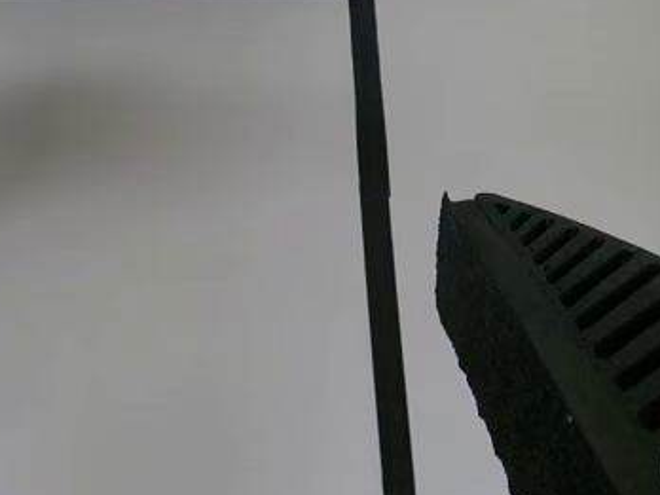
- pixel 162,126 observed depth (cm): 47.0
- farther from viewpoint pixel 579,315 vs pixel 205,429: pixel 205,429
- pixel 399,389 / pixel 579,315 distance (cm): 35.6
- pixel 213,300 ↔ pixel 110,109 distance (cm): 14.5
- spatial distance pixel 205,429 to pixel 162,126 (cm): 19.0
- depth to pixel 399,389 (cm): 43.9
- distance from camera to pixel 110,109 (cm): 46.9
